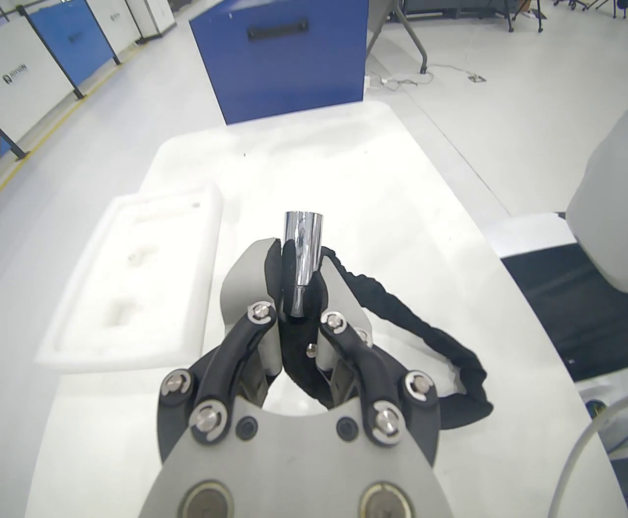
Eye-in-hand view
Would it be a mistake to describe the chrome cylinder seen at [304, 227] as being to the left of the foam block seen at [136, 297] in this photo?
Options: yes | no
yes
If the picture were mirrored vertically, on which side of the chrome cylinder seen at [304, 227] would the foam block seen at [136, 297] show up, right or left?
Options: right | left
left
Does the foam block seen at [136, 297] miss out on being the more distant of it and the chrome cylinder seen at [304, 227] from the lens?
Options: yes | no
no
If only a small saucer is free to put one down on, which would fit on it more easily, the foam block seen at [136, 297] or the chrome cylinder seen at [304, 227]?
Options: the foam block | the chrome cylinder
the chrome cylinder
